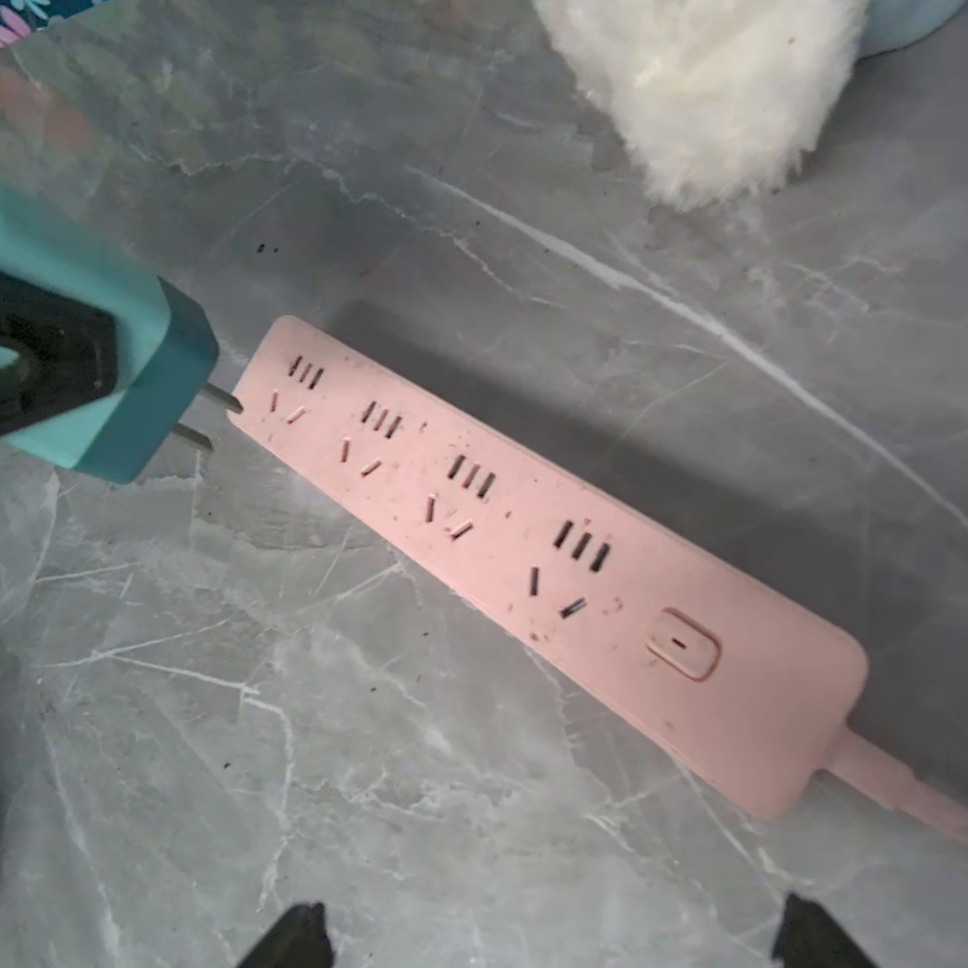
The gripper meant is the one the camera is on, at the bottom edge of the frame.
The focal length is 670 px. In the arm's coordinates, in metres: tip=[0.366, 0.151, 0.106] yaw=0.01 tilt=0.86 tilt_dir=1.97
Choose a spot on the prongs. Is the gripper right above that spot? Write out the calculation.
Prongs: at (226, 401)
Going straight down, the gripper lands at: (677, 877)
Error right in the image ≈ -0.153 m
Error up in the image ≈ 0.149 m
Image right, in the arm's axes = (cos(yaw), sin(yaw)) = (cos(0.01), sin(0.01)) = (1.000, 0.010)
Image up, in the arm's axes = (-sin(yaw), cos(yaw)) = (-0.010, 1.000)
Move = error right × image right + error up × image up = -0.153 × (1.000, 0.010) + 0.149 × (-0.010, 1.000) = (-0.154, 0.147) m
Goal = tip + move = (0.366, 0.151) + (-0.154, 0.147) = (0.212, 0.298) m
Length of the move = √((-0.154)² + 0.147²) = 0.213 m
Lined up (within 0.02 m)? 0.213 ≥ 0.02, so no
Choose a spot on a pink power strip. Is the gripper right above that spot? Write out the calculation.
Pink power strip: at (540, 548)
Going straight down, the gripper lands at: (677, 877)
Error right in the image ≈ -0.025 m
Error up in the image ≈ 0.077 m
Image right, in the arm's axes = (cos(yaw), sin(yaw)) = (cos(0.01), sin(0.01)) = (1.000, 0.010)
Image up, in the arm's axes = (-sin(yaw), cos(yaw)) = (-0.010, 1.000)
Move = error right × image right + error up × image up = -0.025 × (1.000, 0.010) + 0.077 × (-0.010, 1.000) = (-0.026, 0.077) m
Goal = tip + move = (0.366, 0.151) + (-0.026, 0.077) = (0.340, 0.228) m
Length of the move = √((-0.026)² + 0.077²) = 0.081 m
Lined up (within 0.02 m)? 0.081 ≥ 0.02, so no
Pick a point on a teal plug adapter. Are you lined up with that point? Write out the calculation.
Teal plug adapter: at (145, 389)
Going straight down, the gripper lands at: (677, 877)
Error right in the image ≈ -0.088 m
Error up in the image ≈ 0.097 m
Image right, in the arm's axes = (cos(yaw), sin(yaw)) = (cos(0.01), sin(0.01)) = (1.000, 0.010)
Image up, in the arm's axes = (-sin(yaw), cos(yaw)) = (-0.010, 1.000)
Move = error right × image right + error up × image up = -0.088 × (1.000, 0.010) + 0.097 × (-0.010, 1.000) = (-0.089, 0.096) m
Goal = tip + move = (0.366, 0.151) + (-0.089, 0.096) = (0.277, 0.247) m
Length of the move = √((-0.089)² + 0.096²) = 0.131 m
Lined up (within 0.02 m)? 0.131 ≥ 0.02, so no
